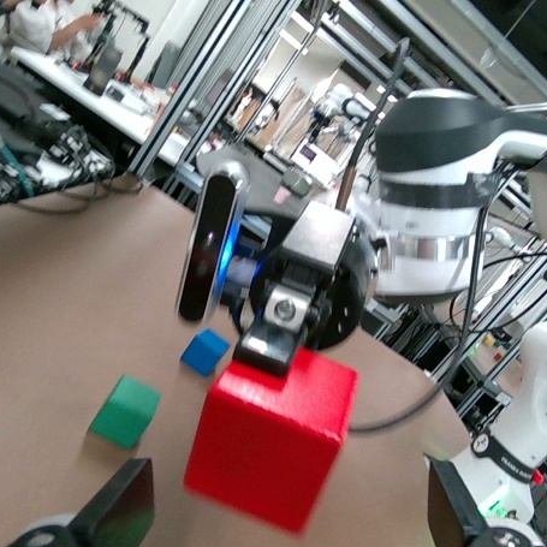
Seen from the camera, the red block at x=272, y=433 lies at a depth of 25.8 cm.
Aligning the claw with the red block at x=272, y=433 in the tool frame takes 1.8 cm left and 2.3 cm down.
